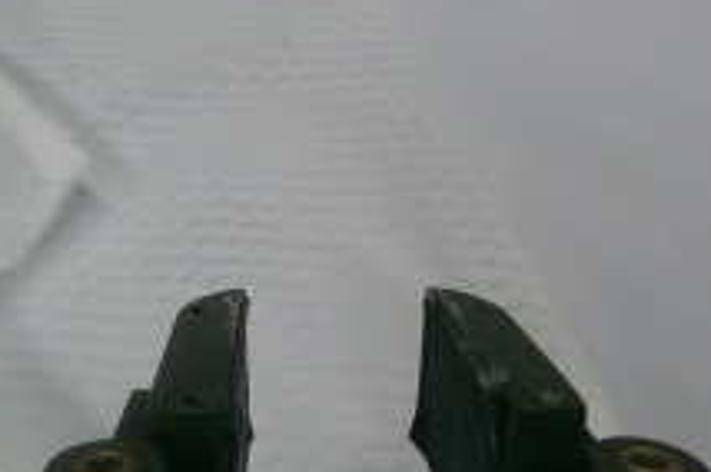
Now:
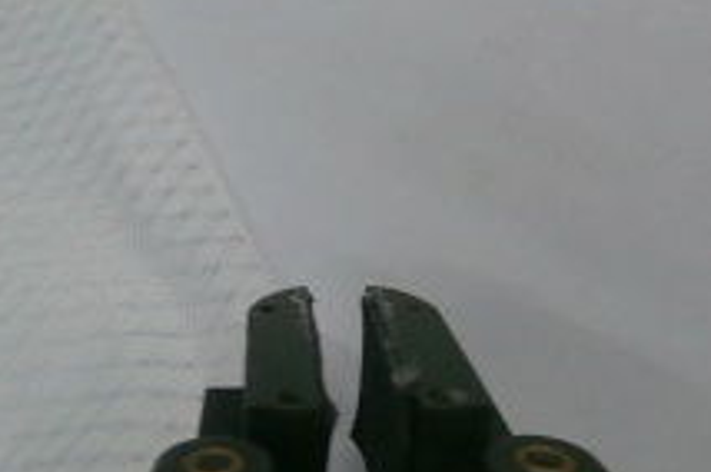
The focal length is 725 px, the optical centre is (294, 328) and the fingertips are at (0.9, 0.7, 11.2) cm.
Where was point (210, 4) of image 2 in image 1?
[510, 112]
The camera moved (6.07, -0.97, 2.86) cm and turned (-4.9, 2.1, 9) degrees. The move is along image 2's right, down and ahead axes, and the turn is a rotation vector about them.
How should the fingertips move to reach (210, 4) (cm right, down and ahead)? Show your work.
Same point in image 1: (510, 112)
Lens distortion: small
Corrected for the turn = (510, 112) rotated by (4.9, -2.1, -9) degrees = (446, 15)
Shift in x = 446 − 210 = 236 px
Pixels from centre = 446 − 294 = 152 px
Depth = (focal length × move right − pixels from centre × move ahead) ÷ shift = (725 × 6.07 − 152 × 2.86) ÷ 236 = (4400.75 − 434.72) ÷ 236 = 3966.03 ÷ 236 = 16.8 cm
Right of the camera = (x − centre x) × depth ÷ focal length = (210 − 294) × 16.8 ÷ 725 = -1.9 cm
Down from the camera = (y − centre y) × depth ÷ focal length = (4 − 328) × 16.8 ÷ 725 = -7.5 cm
From the fingertips = (right, down, depth) − fingertips = (-1.9, -7.5, 16.8) − (0.9, 0.7, 11.2) = (-2.8, -8.2, 5.6) cm
Would the fingertips close on that exact spot? no
